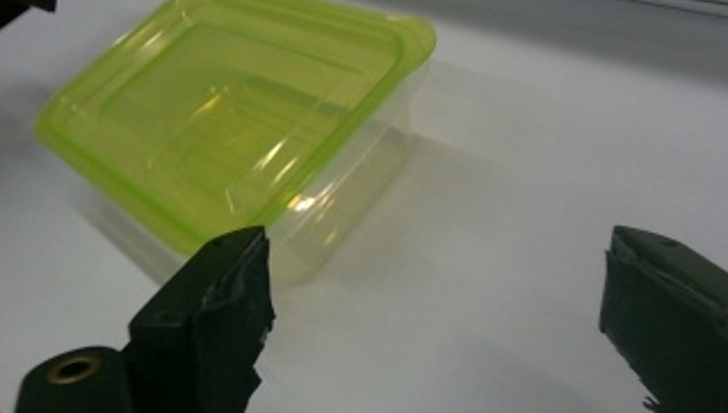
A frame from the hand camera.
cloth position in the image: Not in this picture
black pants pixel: Can't see any black pants
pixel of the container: 236,103
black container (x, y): Not in the image
